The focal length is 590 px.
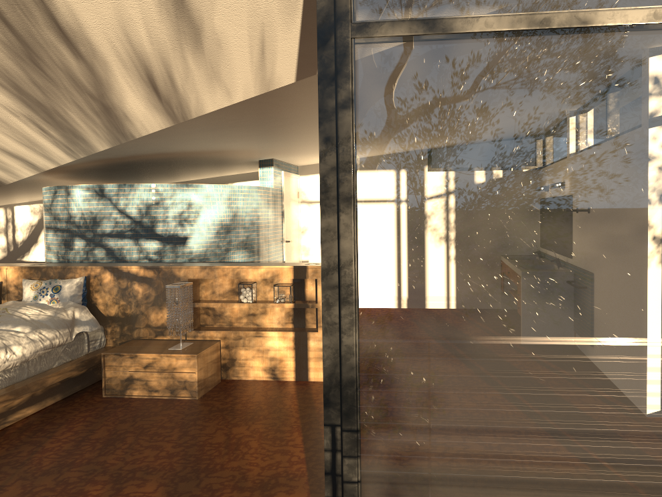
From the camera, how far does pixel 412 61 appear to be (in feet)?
6.18

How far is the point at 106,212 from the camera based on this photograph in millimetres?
6137

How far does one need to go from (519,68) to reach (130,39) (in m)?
2.19

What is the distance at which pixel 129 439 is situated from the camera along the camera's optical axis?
12.7ft

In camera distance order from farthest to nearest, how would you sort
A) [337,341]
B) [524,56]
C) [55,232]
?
[55,232], [337,341], [524,56]

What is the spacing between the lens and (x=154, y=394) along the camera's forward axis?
4706mm

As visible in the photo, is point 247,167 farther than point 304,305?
Yes

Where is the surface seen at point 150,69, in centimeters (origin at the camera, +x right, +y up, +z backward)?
(-107, 106, -356)

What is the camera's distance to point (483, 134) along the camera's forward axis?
6.09 ft

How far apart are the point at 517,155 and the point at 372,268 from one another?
0.59 meters

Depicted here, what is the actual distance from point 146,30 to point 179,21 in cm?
22

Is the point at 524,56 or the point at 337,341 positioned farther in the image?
the point at 337,341

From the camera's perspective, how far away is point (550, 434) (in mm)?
1876

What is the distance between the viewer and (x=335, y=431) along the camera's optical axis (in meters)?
2.06

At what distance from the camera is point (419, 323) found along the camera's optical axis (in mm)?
1933

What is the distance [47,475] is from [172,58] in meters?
2.40

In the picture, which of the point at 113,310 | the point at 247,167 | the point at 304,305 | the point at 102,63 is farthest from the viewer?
the point at 247,167

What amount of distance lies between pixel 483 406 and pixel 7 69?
3.36 metres

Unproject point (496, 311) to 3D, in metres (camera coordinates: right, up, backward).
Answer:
(0.53, -0.20, -1.88)

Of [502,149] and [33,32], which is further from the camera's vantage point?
[33,32]

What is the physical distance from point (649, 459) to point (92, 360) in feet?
14.1

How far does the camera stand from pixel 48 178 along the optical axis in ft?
23.1

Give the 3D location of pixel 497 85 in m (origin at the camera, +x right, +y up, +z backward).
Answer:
(0.53, 0.52, -1.84)
